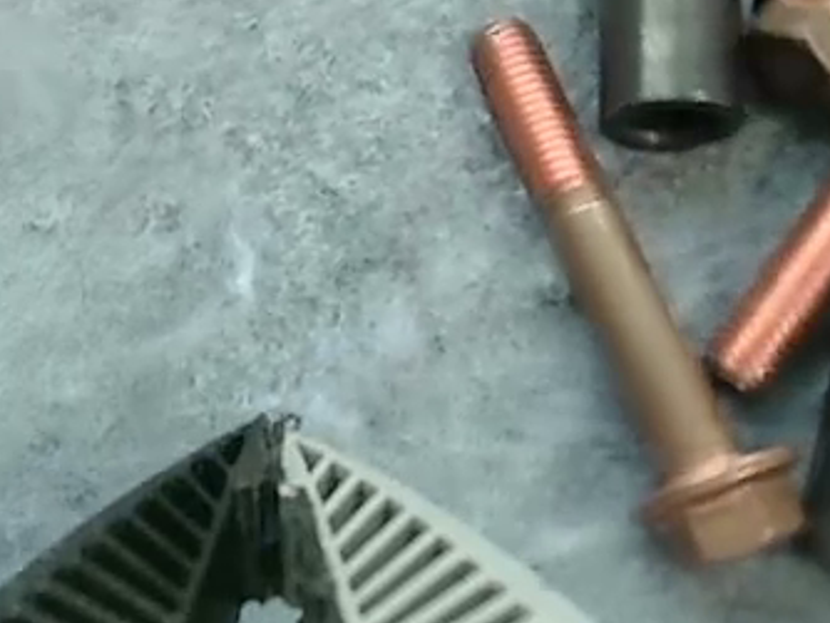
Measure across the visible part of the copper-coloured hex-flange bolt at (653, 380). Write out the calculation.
Physical span ≈ 6.3 cm
Edge pixels: (494, 121), (758, 550)
Apparent span = sqrt((758 - 494)^2 + (550 - 121)^2) = 504 px
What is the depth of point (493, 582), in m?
0.10
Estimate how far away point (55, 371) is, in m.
0.15
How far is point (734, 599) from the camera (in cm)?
13.4
